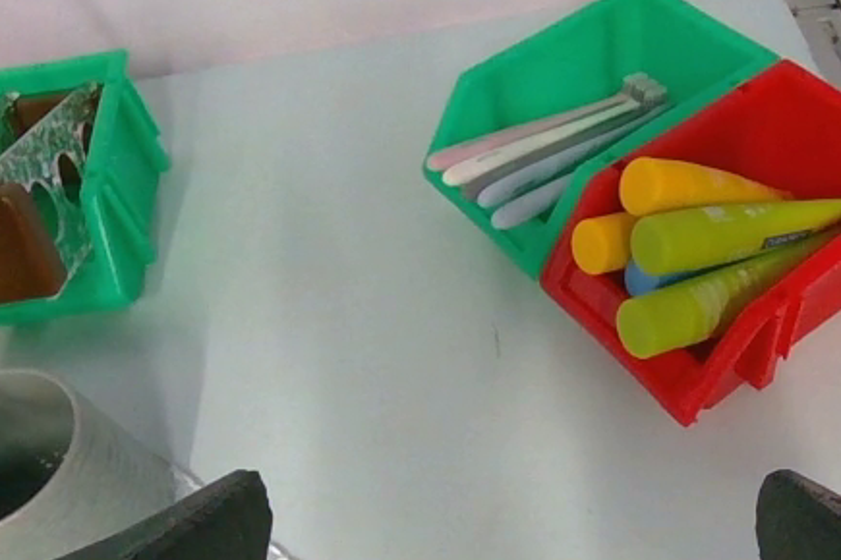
How far left or right of the fingertips is the adjoining red bin at pixel column 780, row 132?
[a] right: 15 cm [b] left: 15 cm
-> [a]
How far left or right of the fingertips is the pale mug at pixel column 68, row 483?
[a] right: 19 cm [b] left: 19 cm
-> [b]
Advance the TCP 44 cm along its approach direction: would it remain short of the adjoining red bin at pixel column 780, row 132?
[a] No [b] Yes
-> [a]
How far does the hand need to go straight ahead to be even with the pale mug at pixel column 68, row 483?
[a] 3 cm [b] 11 cm [c] 6 cm
-> [b]
